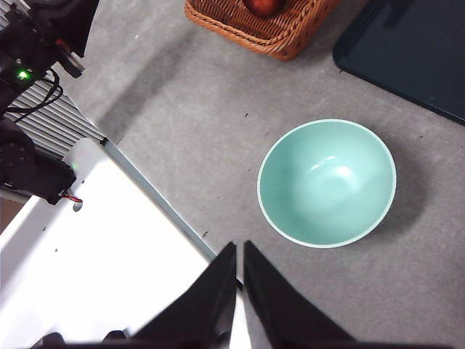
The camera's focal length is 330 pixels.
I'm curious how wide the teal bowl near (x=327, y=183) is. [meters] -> Approximately 0.119 meters.
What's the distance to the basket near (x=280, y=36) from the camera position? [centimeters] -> 35.5 centimeters.
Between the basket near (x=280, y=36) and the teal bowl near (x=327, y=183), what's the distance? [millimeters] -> 166 millimeters
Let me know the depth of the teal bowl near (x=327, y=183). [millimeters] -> About 338 millimeters from the camera.
